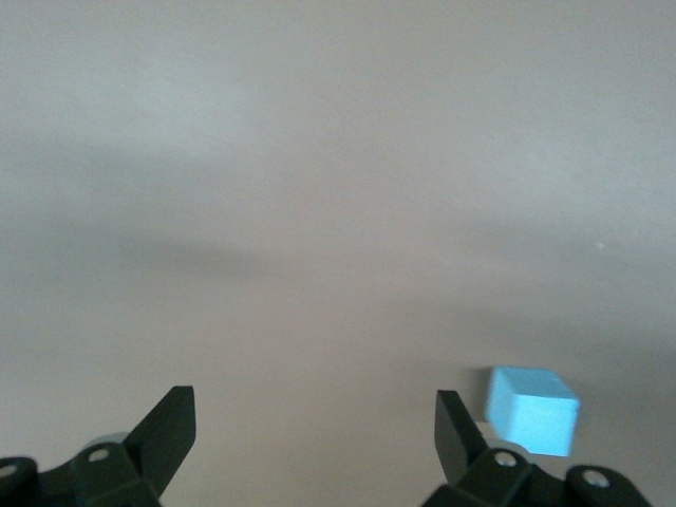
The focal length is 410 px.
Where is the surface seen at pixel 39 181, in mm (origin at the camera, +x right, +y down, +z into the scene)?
(-310, -79, 417)

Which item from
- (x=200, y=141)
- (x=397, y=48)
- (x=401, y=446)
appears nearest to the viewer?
(x=397, y=48)

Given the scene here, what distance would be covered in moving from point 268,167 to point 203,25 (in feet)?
0.464

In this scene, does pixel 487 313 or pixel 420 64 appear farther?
pixel 487 313

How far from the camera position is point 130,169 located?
0.409m

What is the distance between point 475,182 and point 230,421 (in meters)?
0.368

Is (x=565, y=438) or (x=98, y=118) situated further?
(x=98, y=118)

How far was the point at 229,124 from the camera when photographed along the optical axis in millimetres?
394

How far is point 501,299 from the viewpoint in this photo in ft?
1.349

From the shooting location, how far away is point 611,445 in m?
0.435

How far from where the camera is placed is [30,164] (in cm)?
41.4

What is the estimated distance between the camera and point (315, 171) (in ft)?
1.307

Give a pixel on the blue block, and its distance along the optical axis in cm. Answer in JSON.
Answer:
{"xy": [531, 409], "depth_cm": 37.2}

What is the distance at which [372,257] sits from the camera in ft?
1.351

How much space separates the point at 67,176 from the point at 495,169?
42.7cm

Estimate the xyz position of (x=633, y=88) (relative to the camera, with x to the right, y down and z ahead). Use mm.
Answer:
(262, -152, 364)

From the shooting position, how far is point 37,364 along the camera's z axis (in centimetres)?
46.0

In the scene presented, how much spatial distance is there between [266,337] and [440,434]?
315 mm
